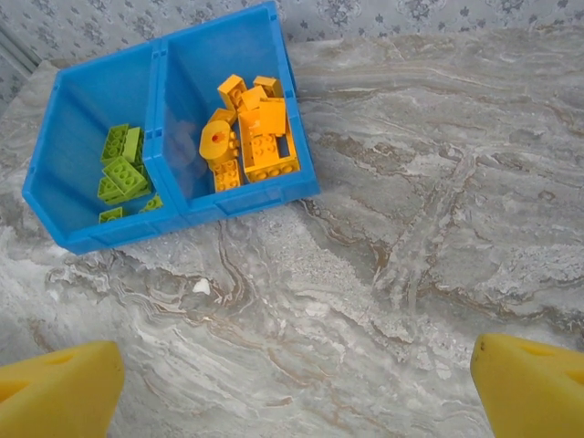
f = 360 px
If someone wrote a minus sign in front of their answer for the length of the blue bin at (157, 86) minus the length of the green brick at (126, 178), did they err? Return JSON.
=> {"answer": "yes"}
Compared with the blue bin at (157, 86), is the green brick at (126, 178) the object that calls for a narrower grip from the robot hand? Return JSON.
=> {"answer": "yes"}
